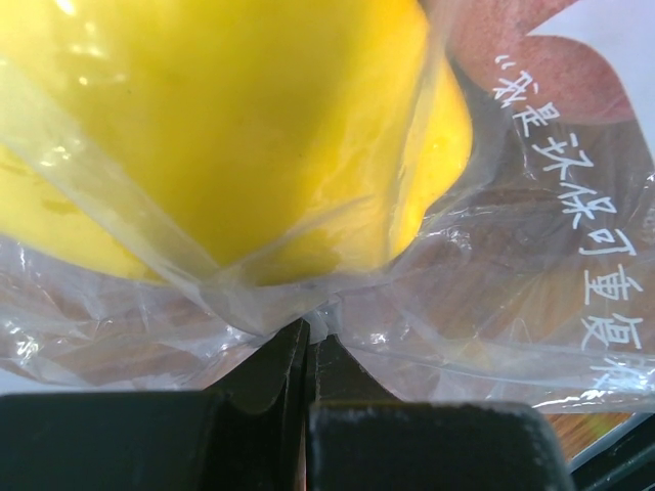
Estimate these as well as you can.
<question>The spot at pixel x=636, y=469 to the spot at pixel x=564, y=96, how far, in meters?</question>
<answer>0.233 m</answer>
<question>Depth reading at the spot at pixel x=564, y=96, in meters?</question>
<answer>0.123 m</answer>
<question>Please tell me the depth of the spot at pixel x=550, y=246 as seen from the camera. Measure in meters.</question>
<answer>0.148 m</answer>
